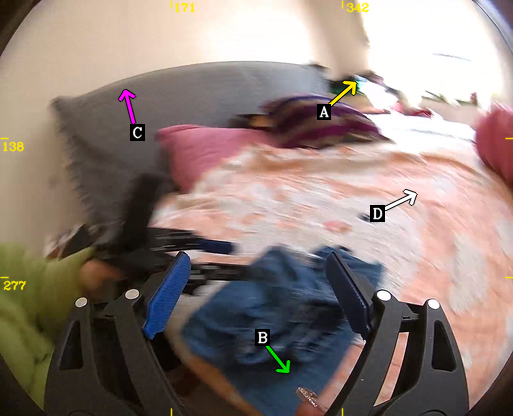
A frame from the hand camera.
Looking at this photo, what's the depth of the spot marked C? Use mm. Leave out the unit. 606
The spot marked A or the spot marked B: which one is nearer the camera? spot marked B
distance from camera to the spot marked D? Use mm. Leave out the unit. 382
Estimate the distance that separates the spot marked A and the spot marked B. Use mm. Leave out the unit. 2070
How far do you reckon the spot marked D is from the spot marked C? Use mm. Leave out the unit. 1097
